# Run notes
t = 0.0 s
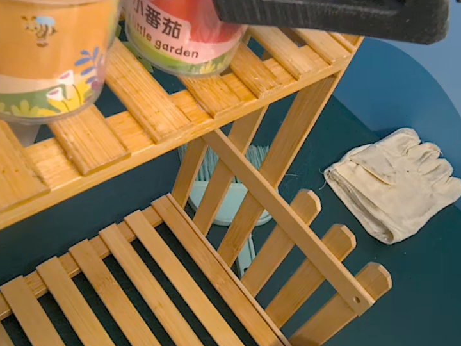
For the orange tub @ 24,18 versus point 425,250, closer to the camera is the orange tub @ 24,18.
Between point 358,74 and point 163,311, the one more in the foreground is point 163,311.
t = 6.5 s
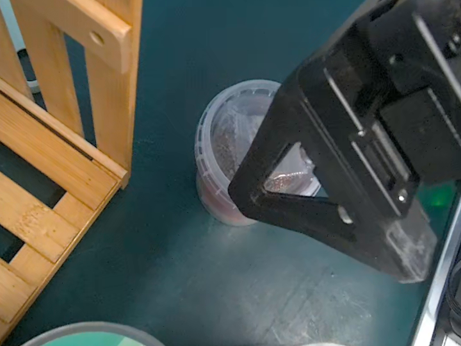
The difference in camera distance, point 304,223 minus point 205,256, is -91 mm.
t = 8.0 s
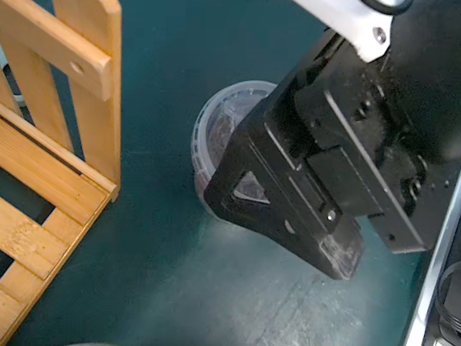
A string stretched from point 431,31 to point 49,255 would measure 197 mm.
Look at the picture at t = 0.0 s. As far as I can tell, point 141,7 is 172 mm from the camera.
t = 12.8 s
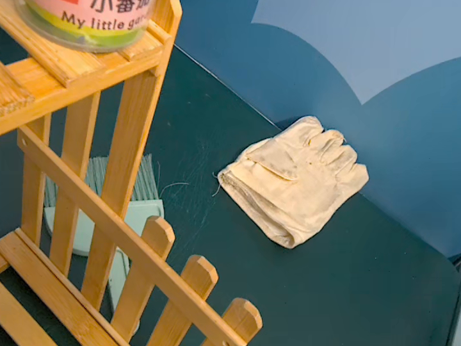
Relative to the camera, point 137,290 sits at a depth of 312 mm.
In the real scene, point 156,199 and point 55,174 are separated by 181 mm, point to point.
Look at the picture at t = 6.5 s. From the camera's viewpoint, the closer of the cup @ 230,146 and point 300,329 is the cup @ 230,146.
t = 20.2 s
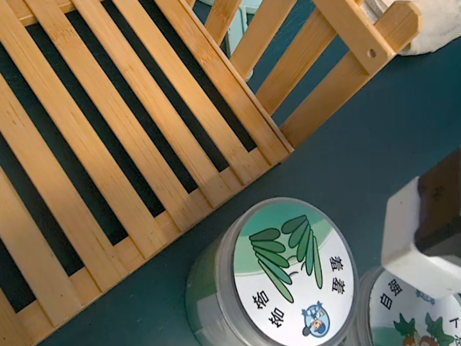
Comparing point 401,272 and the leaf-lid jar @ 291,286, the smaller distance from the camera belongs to point 401,272.
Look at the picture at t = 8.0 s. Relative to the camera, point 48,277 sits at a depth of 222 mm.
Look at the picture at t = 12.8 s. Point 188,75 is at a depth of 629 mm.
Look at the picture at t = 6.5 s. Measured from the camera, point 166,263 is 247 mm away.
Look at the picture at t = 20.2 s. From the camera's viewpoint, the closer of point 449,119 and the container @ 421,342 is the container @ 421,342.
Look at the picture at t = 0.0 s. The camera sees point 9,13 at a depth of 115 mm.
